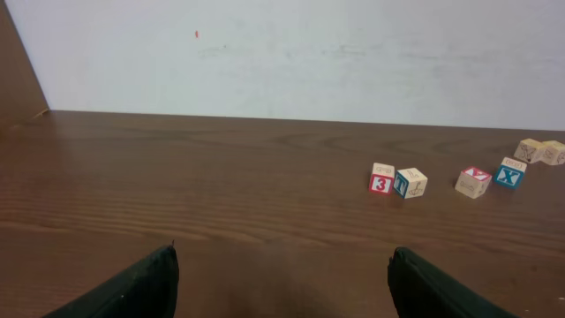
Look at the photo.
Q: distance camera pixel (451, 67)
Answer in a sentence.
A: Pixel (451, 67) sits about 0.544 m away.
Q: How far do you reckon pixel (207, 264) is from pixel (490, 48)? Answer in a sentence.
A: It's about 0.602 m.
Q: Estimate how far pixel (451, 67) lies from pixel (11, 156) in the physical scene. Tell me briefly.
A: Straight line: 0.796 m.
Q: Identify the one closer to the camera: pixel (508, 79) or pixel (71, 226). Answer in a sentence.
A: I'd say pixel (71, 226).
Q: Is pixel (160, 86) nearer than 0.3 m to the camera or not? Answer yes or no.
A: No
